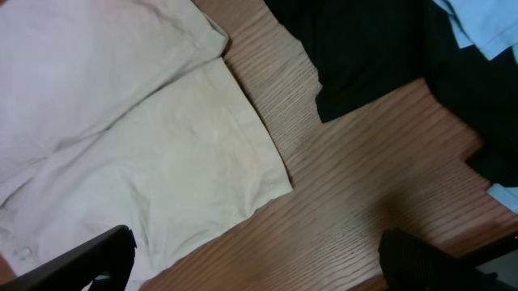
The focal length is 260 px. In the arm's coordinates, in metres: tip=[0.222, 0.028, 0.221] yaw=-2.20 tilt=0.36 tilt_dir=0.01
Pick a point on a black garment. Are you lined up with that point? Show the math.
Black garment: at (380, 43)
Where the gripper would land: (299, 146)
Offset right in the picture ≈ 0.082 m
Offset up in the picture ≈ 0.114 m
Picture right, in the arm's axes = (cos(yaw), sin(yaw)) = (cos(-2.20), sin(-2.20)) = (-0.589, -0.808)
Picture up, in the arm's axes = (-sin(yaw), cos(yaw)) = (0.808, -0.589)
Move = offset right * picture right + offset up * picture up = 0.082 * (-0.589, -0.808) + 0.114 * (0.808, -0.589) = (0.044, -0.133) m
Goal = tip + move = (0.222, 0.028) + (0.044, -0.133) = (0.266, -0.105) m
Length of the move = sqrt(0.044^2 + (-0.133)^2) = 0.140 m
Lined up (within 0.02 m)? 0.140 >= 0.02, so no
